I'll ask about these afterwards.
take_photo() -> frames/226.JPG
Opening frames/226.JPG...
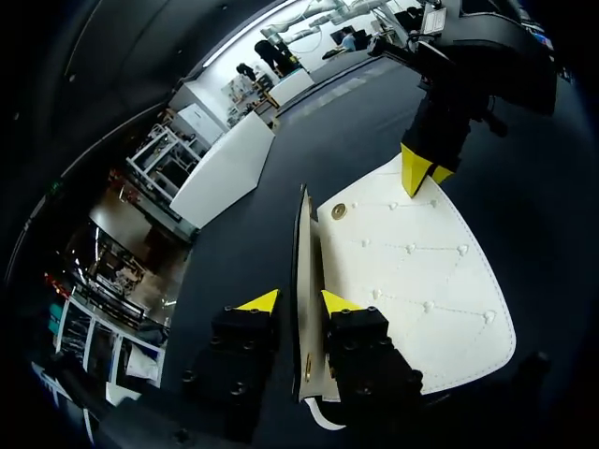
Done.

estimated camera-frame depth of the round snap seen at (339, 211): 208 mm.
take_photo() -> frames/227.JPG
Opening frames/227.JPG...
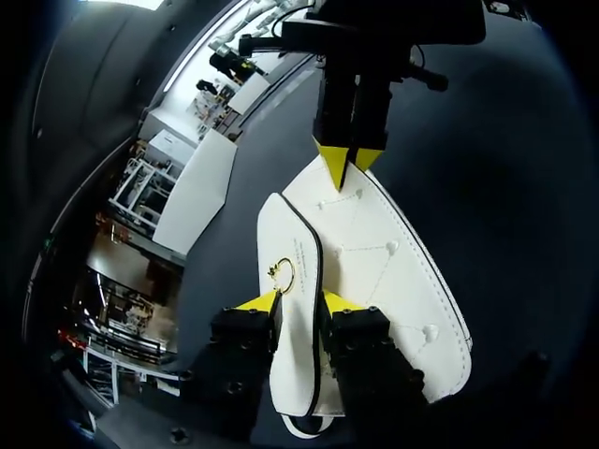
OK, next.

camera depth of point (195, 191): 478 mm.
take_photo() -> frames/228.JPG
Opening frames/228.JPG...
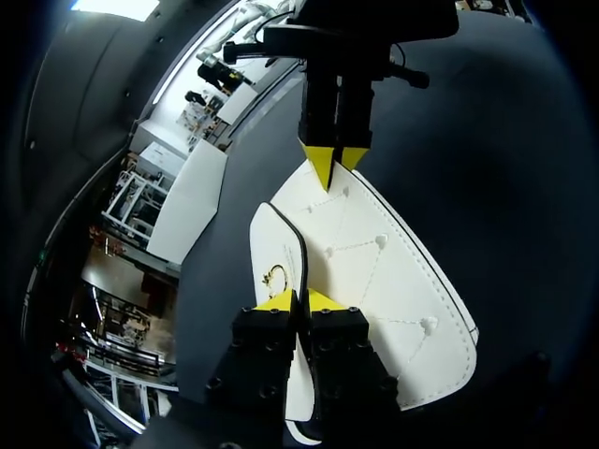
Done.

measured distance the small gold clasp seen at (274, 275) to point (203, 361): 300 mm.
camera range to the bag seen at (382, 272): 95 mm.
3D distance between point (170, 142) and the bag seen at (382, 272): 5608 mm.
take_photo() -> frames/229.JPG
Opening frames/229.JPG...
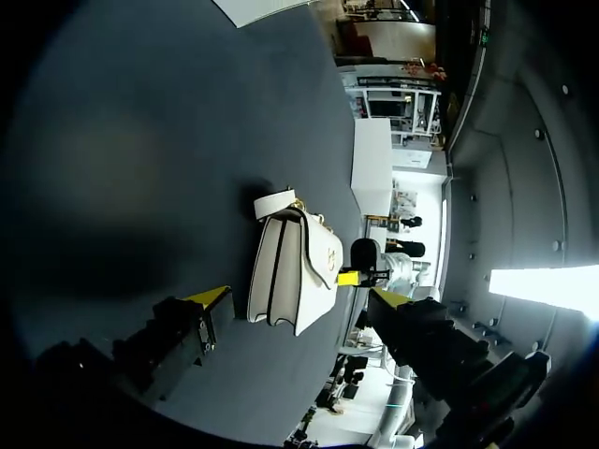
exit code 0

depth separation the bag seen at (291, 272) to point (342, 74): 2536 mm.
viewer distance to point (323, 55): 359 mm.
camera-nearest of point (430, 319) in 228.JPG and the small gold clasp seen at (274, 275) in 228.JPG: Point (430, 319) in 228.JPG.
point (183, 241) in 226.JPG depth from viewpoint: 3218 mm.
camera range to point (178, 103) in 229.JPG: 108 mm.
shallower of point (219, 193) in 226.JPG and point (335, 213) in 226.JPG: Point (335, 213) in 226.JPG.
